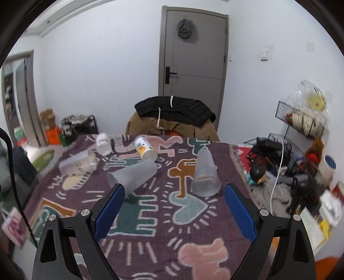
How far do you reckon the dark jacket near (174, 110) is from the frosted cup near (205, 173)? 0.52 meters.
Which lies at the greater depth: the frosted cup near (205, 173) or point (70, 127)? Point (70, 127).
what depth is the dark jacket near (174, 110) at 0.77 meters.
closest to cam between point (90, 128) and point (162, 112)? Point (162, 112).
Check which of point (211, 217) and point (130, 56) is farther from the camera. Point (130, 56).
